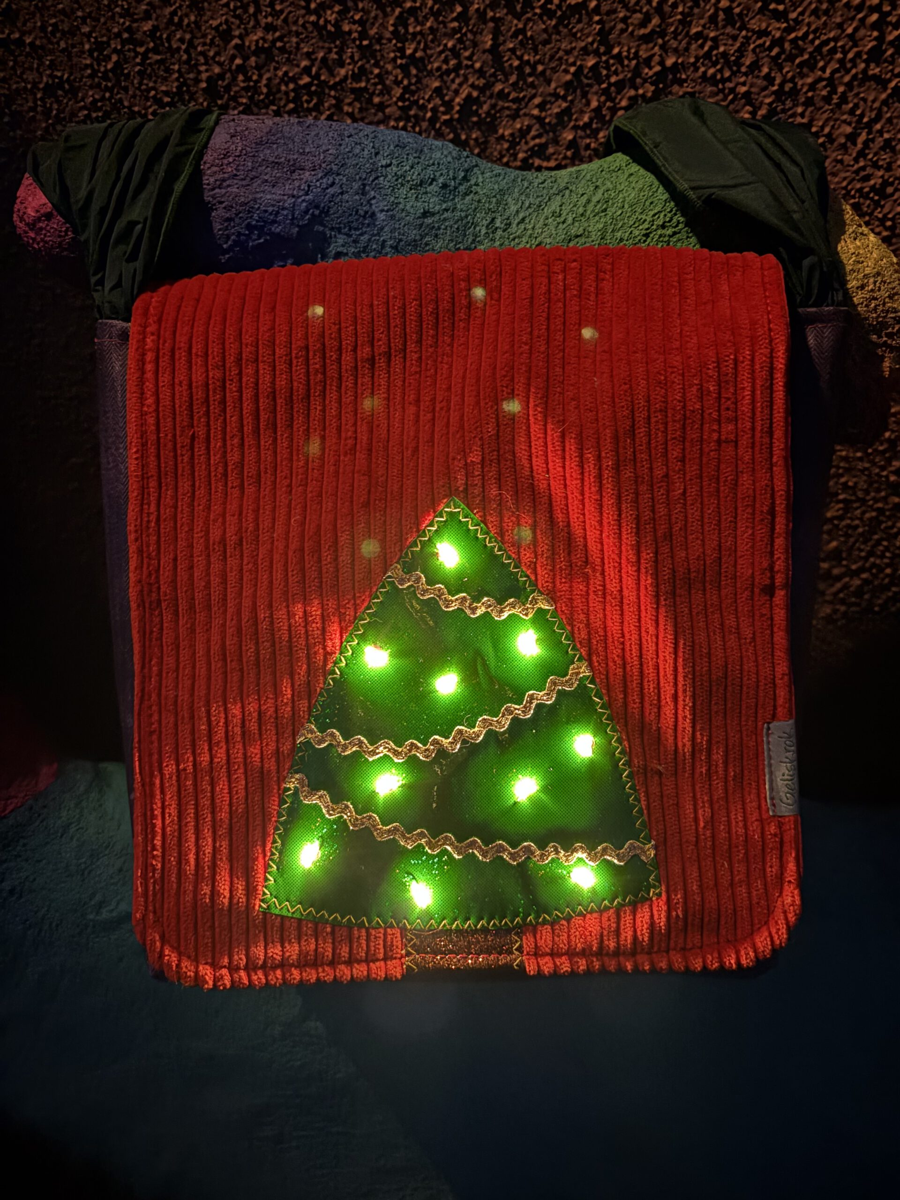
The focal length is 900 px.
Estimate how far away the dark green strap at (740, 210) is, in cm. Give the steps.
Opposite edges: (609, 131), (845, 287)
Real size ≈ 14.2 cm
Apparent size = √((845 − 609)² + (287 − 131)²) = 283 px
Depth = focal length × real size / apparent size = 900 × 14.2 / 283 = 45.2 cm
